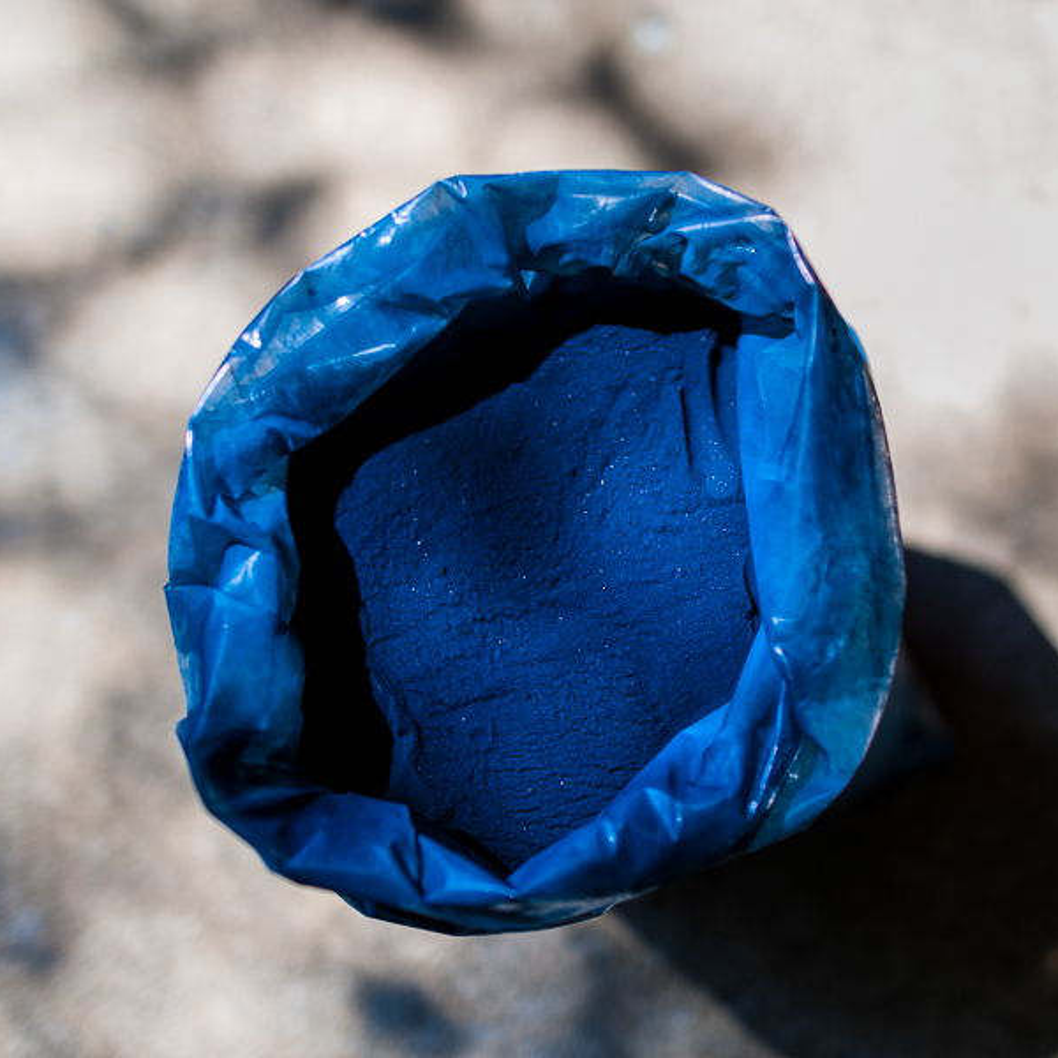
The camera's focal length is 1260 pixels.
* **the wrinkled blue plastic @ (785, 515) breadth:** 0.130 m.
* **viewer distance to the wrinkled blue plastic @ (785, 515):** 0.200 m.
